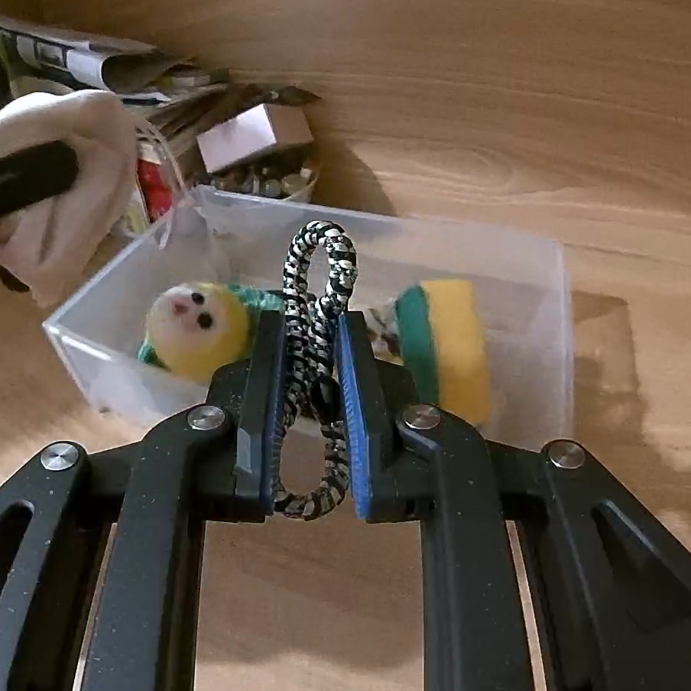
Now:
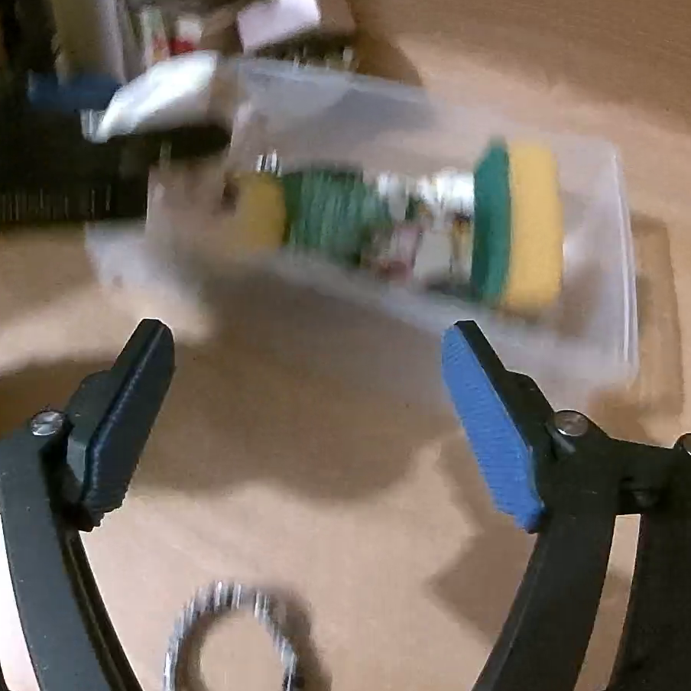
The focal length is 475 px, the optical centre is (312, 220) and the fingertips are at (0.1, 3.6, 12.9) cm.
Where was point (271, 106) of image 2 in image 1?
[234, 225]
